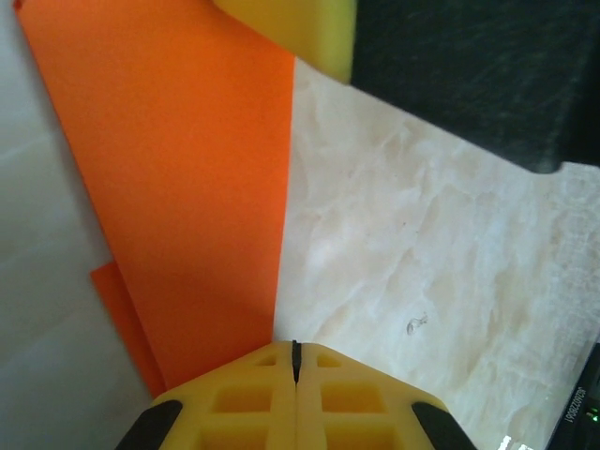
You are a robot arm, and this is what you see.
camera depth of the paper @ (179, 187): 7 cm
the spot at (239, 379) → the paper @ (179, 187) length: 4 cm
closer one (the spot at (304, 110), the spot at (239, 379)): the spot at (239, 379)
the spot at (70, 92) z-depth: 6 cm
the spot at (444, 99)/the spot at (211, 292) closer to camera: the spot at (444, 99)
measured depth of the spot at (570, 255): 28 cm
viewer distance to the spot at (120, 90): 6 cm
